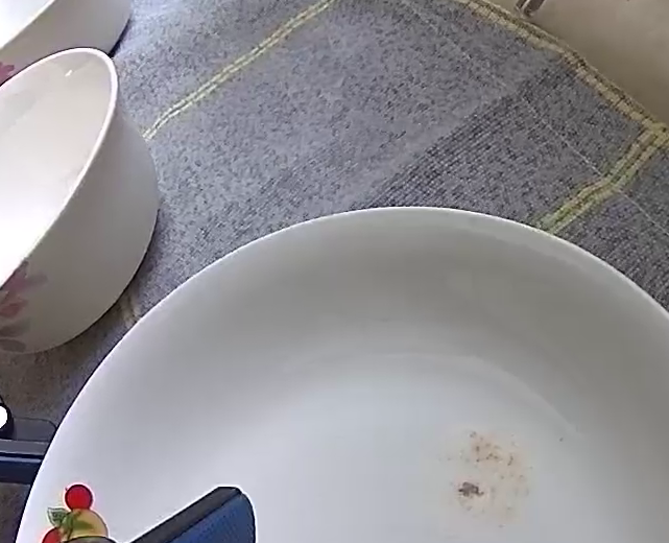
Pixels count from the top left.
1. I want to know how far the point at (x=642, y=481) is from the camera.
119 mm
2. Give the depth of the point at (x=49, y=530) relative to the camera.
156 mm
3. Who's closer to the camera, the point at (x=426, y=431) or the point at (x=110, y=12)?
the point at (x=426, y=431)
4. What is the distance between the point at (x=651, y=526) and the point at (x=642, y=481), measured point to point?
8 mm
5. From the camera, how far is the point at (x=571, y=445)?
133 mm
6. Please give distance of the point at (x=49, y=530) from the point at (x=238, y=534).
58 mm
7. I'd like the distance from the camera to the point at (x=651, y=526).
115 mm
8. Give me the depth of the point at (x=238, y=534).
125 mm
